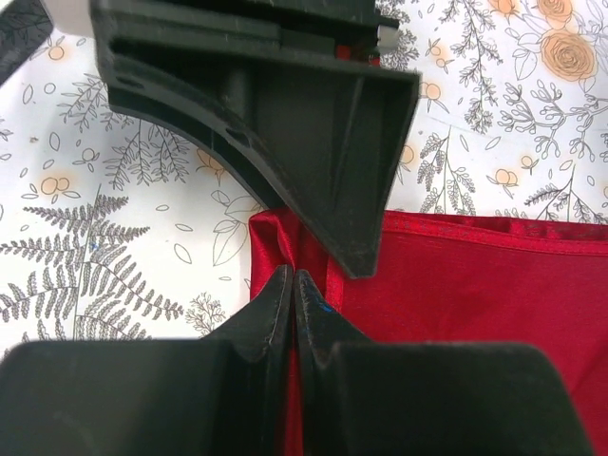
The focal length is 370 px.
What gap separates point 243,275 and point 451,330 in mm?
102

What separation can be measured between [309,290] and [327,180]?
0.148 feet

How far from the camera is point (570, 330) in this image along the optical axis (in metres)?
0.173

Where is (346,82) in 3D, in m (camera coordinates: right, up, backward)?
(0.017, 0.050, -0.125)

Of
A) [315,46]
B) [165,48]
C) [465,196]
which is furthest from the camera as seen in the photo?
[465,196]

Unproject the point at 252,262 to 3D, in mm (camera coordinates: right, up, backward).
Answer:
(-22, -15, -184)

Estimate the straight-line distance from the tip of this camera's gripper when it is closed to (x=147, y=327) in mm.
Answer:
78

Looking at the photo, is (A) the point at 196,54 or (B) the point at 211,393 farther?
(A) the point at 196,54

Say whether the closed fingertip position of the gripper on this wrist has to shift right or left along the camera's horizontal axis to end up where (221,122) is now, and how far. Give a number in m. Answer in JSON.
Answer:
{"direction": "left", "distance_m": 0.021}

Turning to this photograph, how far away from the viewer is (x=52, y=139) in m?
0.192

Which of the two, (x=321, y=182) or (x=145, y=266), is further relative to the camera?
(x=145, y=266)

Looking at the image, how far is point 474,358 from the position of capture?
0.032 meters

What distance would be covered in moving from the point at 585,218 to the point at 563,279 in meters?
0.067

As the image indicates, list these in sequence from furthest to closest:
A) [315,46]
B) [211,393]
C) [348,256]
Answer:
[348,256]
[315,46]
[211,393]

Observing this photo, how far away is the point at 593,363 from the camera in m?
0.174

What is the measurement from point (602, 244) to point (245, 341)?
0.189 m

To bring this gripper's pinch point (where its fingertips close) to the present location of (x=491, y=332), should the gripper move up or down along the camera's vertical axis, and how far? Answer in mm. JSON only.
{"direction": "down", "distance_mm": 29}

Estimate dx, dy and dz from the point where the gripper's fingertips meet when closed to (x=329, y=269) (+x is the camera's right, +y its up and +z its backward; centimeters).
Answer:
(1.5, 0.2, -0.9)

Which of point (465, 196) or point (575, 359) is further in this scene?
point (465, 196)

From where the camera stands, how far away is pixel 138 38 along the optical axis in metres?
0.092

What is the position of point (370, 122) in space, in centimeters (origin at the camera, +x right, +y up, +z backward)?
(2.8, 4.1, -14.0)

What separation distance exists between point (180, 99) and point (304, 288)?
66 millimetres

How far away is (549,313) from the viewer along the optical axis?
0.173 m

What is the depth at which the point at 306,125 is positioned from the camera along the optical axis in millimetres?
130

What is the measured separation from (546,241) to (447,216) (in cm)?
4.8

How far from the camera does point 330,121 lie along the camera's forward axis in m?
0.133

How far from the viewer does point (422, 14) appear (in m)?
0.240
